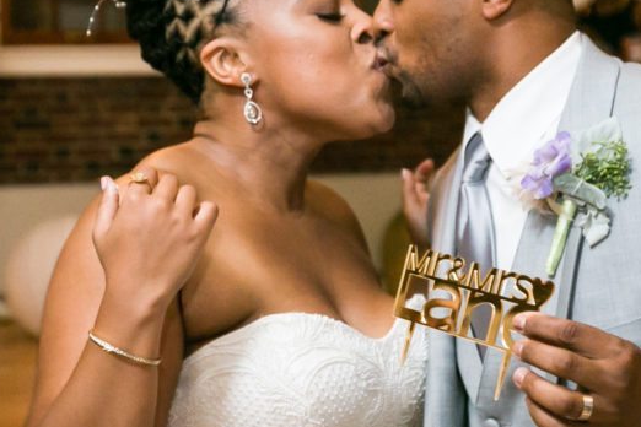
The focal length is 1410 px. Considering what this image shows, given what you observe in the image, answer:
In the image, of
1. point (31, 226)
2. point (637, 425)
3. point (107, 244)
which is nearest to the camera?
point (637, 425)

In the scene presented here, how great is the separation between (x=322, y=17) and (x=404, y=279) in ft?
2.28

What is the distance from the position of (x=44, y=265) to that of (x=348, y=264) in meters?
5.48

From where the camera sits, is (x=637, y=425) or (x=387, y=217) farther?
(x=387, y=217)

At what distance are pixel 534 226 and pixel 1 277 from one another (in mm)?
7326

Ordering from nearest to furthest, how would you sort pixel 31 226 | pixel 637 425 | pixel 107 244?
pixel 637 425
pixel 107 244
pixel 31 226

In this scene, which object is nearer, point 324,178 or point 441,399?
point 441,399

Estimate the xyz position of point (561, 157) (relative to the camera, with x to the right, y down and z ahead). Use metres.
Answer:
(0.30, -0.07, 1.73)

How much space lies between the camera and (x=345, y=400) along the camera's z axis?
2007 millimetres

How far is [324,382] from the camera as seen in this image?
199 centimetres

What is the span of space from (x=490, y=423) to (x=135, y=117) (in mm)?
7254

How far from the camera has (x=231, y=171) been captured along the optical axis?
220cm

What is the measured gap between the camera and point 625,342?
4.61 ft

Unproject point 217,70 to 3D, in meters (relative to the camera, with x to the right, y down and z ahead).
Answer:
(-0.16, -0.22, 2.20)

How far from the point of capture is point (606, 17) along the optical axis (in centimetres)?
683

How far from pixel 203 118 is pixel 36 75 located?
669 centimetres

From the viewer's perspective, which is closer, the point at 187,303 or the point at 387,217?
the point at 187,303

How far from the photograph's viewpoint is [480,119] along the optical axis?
2.00 m

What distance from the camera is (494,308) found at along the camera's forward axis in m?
1.50

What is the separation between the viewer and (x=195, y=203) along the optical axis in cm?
195

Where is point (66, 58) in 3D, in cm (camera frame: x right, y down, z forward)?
(-155, -95, 881)

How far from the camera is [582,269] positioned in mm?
1753

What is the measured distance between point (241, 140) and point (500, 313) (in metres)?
0.83
